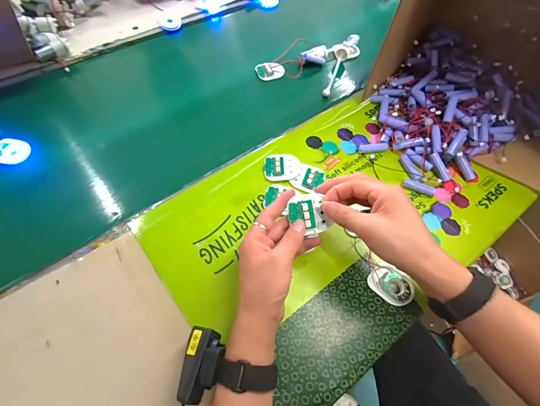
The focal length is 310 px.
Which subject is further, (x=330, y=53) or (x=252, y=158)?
(x=330, y=53)

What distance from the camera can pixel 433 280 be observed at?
312 millimetres

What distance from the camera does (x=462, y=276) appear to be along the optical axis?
1.020ft

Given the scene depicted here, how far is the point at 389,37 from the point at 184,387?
56.0cm

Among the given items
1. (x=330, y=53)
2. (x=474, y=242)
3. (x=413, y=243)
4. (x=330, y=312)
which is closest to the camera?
(x=413, y=243)

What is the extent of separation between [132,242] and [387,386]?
20.18 inches

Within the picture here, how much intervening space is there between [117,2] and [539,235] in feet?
5.223

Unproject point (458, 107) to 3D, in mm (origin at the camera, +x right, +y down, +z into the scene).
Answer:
(325, -166, 542)

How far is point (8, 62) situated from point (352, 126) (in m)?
0.662

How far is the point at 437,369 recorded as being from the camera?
0.539 metres

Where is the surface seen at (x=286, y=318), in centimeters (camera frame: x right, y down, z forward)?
(2.1, 14.5, 39.2)

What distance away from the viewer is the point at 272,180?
1.626ft

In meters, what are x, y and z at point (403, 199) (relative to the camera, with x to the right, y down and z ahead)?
(0.141, -0.004, 0.330)

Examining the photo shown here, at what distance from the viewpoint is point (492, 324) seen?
1.021ft

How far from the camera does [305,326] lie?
0.390 metres

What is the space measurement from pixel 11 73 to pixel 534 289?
1.617 meters

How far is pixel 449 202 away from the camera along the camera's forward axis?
50.0cm

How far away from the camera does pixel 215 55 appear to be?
0.840 meters

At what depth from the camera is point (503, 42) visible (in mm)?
624

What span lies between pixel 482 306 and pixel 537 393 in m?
0.103

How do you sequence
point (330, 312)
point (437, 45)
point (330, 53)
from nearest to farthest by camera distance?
point (330, 312) → point (437, 45) → point (330, 53)

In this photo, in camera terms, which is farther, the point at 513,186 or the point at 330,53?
the point at 330,53

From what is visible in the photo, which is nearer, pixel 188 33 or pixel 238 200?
pixel 238 200
